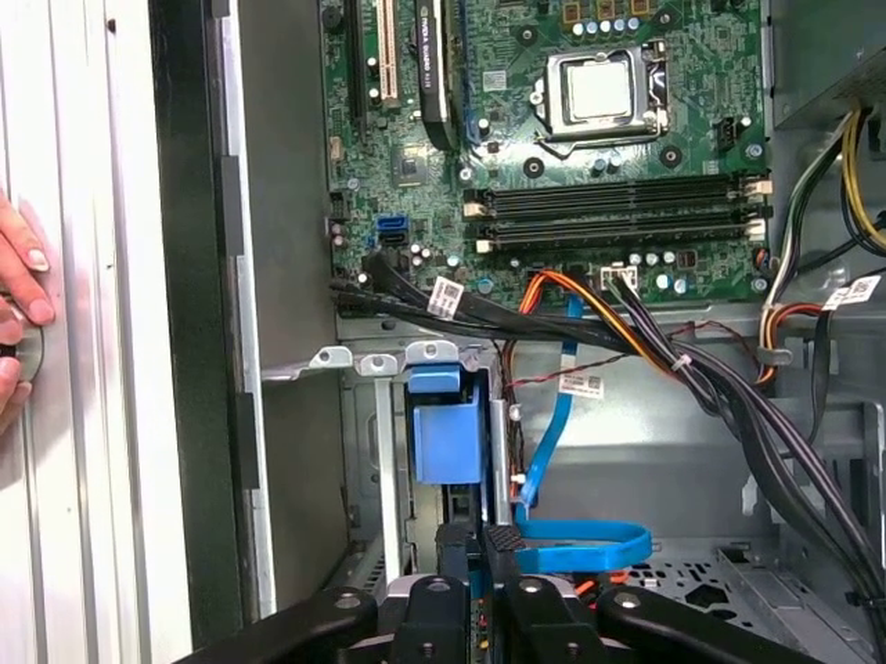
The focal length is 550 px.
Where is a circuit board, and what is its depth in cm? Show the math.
Position in the image: (389, 172)
Opposite edges: (328, 152), (766, 152)
Size in pixels = 766 - 328 = 438 px
Physical size ~ 24.5 cm
Distance = focal length * physical size / size in pixels = 550 * 24.5 / 438 = 30.8 cm
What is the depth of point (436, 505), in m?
0.189
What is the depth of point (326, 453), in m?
0.308
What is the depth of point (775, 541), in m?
0.315
